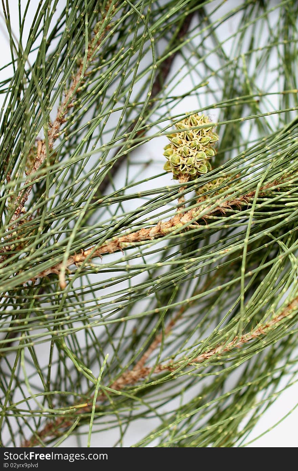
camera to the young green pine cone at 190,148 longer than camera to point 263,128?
nope
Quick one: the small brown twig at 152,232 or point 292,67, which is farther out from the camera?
point 292,67
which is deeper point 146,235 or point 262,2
point 262,2
